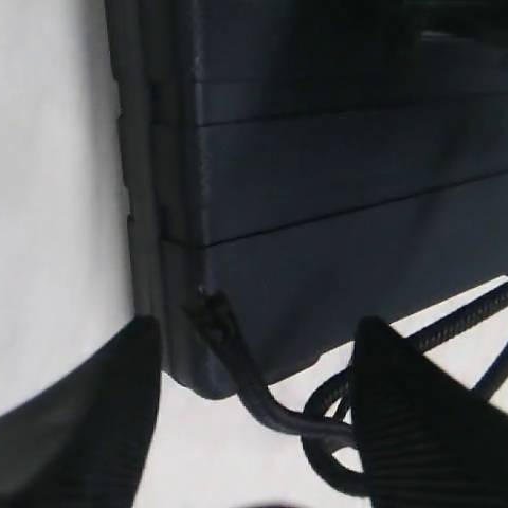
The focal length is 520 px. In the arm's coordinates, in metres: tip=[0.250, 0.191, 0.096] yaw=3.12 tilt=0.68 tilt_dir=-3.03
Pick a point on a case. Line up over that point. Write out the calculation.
Case: at (351, 180)
Where the gripper would land: (81, 267)
Gap right in the picture: about 0.086 m
Gap up in the picture: about 0.032 m
Picture right, in the arm's axes = (cos(yaw), sin(yaw)) = (cos(3.12), sin(3.12)) = (-1.000, 0.022)
Picture up, in the arm's axes = (-sin(yaw), cos(yaw)) = (-0.022, -1.000)
Move = gap right * picture right + gap up * picture up = 0.086 * (-1.000, 0.022) + 0.032 * (-0.022, -1.000) = (-0.087, -0.030) m
New position = tip + move = (0.250, 0.191) + (-0.087, -0.030) = (0.163, 0.161) m
Length of the move = sqrt((-0.087)^2 + (-0.030)^2) = 0.092 m
Lined up before moving (within 0.02 m)? 0.092 >= 0.02, so no
